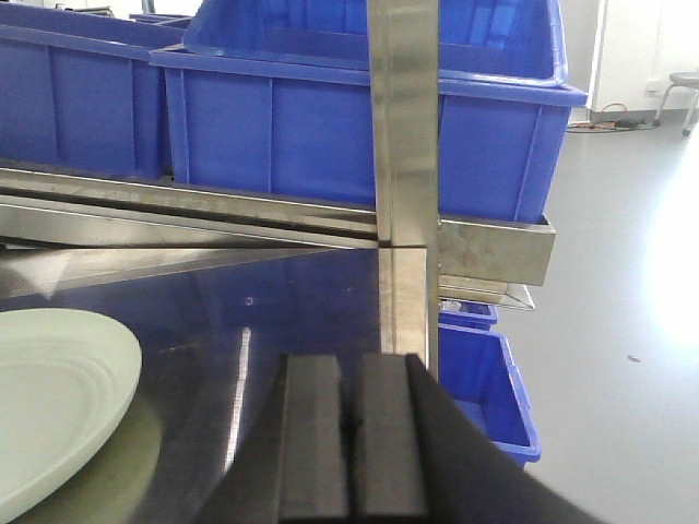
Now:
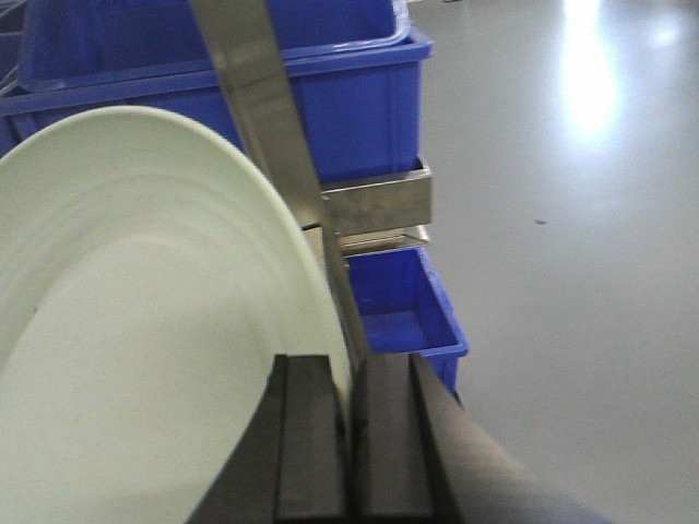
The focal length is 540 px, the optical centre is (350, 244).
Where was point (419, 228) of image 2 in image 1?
[525, 289]
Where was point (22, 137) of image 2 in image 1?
[168, 91]
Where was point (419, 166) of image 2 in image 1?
[544, 222]
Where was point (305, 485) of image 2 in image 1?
on the gripper
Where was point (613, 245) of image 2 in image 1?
out of view
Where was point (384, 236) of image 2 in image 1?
[485, 289]
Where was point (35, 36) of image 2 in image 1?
[209, 11]
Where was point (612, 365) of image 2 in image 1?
out of view
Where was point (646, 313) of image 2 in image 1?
out of view
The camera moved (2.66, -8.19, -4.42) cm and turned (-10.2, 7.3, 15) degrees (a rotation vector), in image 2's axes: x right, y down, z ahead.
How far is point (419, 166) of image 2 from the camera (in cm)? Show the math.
In image 1: (544, 222)
Lens distortion: small
Corrected for the turn = (544, 222) rotated by (10.2, -7.3, -15) degrees = (450, 87)
Parallax in y = 87 - 166 = -79 px
Pixels from centre = 87 - 244 = -157 px
Depth = (focal length × move down - pixels from centre × move ahead) / parallax = (540 × (-8.19) - (-157) × (-4.42)) / (-79) = (-4422.6 - 693.94) / (-79) = -5116.54 / (-79) = 64.8 cm
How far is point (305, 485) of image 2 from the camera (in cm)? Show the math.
In image 1: it moves with the camera, so can't triangulate
Depth by eye ≈ 7.8 cm
